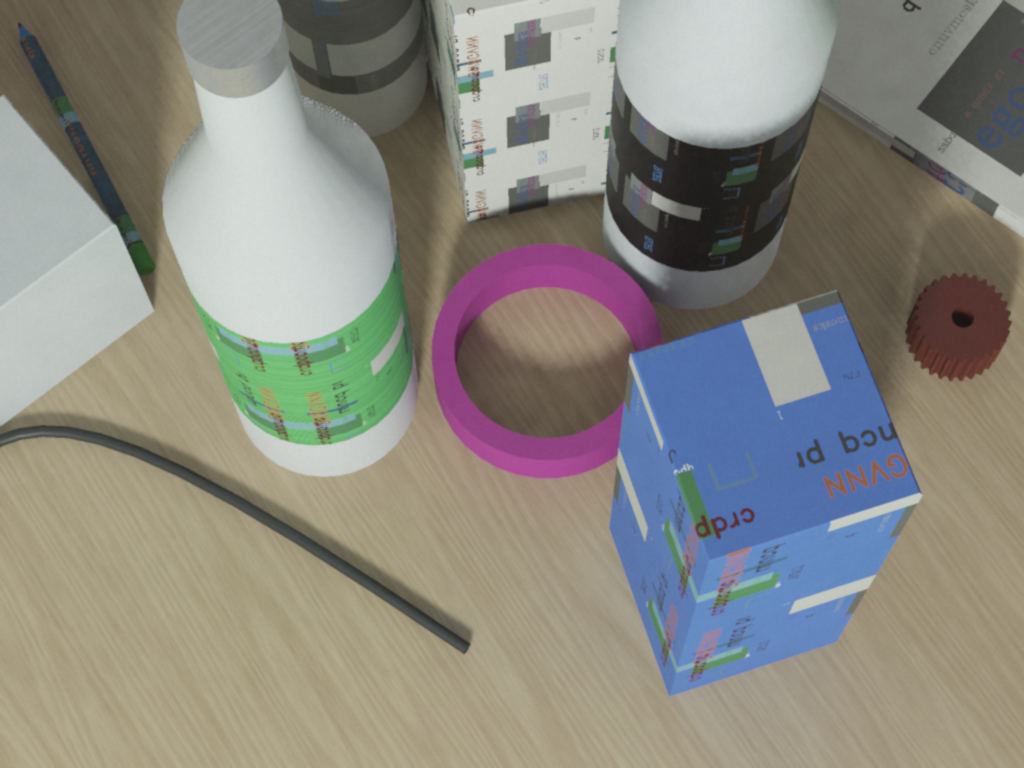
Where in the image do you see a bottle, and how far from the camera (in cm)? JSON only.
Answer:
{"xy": [289, 250], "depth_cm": 67.2}

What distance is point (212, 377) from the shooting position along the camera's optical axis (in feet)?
2.88

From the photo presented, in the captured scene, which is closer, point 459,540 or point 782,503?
point 782,503

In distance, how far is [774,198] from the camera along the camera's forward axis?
2.641 ft

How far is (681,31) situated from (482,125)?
140 mm

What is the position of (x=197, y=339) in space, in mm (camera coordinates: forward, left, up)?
(883, 132, 19)

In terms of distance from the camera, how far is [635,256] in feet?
2.82

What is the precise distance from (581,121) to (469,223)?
0.287 ft

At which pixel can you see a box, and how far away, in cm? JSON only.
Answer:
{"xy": [755, 489], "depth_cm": 65.1}

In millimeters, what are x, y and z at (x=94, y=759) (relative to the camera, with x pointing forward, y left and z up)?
(822, 164, -147)

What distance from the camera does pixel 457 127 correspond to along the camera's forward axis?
2.739 ft

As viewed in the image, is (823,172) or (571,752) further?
(823,172)

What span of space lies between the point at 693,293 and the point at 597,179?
66 mm

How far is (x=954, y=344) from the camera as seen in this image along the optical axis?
85.6 cm

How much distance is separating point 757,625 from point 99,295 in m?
0.29

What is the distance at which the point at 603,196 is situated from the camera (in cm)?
90.5

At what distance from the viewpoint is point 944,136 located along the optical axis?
901mm

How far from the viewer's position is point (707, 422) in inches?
25.95
